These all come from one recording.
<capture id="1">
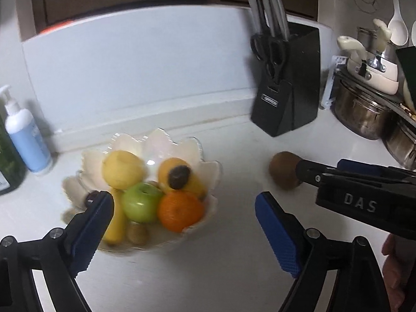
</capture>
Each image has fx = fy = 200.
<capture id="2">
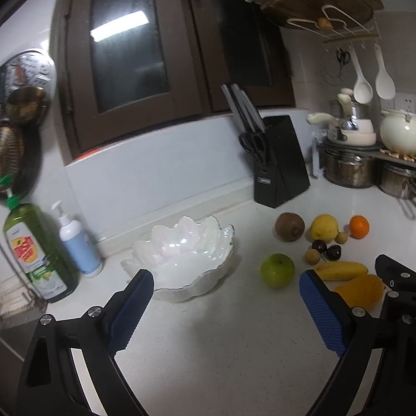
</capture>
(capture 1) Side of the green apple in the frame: left.
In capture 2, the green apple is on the right.
